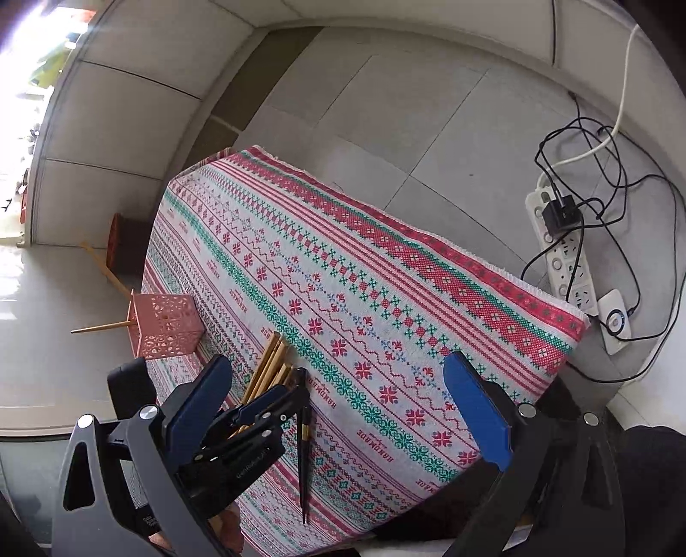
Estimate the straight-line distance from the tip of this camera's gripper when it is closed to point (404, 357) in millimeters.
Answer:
73

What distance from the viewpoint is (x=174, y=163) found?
92.2 centimetres

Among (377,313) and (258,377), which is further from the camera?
(258,377)

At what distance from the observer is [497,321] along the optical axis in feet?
0.50

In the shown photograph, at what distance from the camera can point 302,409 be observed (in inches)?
9.09

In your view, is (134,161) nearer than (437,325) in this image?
No

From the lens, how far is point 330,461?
0.709 feet

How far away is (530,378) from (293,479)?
10.54 inches

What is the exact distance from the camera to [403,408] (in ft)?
0.59

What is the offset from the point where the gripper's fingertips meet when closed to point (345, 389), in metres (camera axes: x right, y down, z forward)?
(0.004, 0.053, 0.081)

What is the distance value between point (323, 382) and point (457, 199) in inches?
14.19

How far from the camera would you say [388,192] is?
18.46 inches

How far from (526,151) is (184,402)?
1.710 ft

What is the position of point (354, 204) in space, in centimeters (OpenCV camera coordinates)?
(1.5, -7.4, 23.9)

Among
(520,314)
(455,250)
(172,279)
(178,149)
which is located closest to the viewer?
(520,314)

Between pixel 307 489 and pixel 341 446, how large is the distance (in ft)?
0.31

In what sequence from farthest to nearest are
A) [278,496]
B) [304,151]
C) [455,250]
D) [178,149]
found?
[178,149] > [304,151] > [278,496] > [455,250]

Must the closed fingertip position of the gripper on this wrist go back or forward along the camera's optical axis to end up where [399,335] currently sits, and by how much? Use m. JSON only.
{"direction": "forward", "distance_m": 0.055}

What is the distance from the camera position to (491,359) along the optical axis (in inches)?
5.81

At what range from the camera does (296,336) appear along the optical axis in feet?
0.79

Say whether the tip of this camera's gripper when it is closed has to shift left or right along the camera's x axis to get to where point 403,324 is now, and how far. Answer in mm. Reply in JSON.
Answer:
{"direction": "right", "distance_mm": 45}

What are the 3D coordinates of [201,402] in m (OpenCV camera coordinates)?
(-0.049, 0.042, 0.078)

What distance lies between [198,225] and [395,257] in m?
0.31

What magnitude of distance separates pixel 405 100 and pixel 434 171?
18.6 centimetres

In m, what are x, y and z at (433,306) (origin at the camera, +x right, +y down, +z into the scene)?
(0.064, 0.016, 0.172)

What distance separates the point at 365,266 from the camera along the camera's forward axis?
201mm

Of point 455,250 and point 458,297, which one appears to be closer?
point 458,297
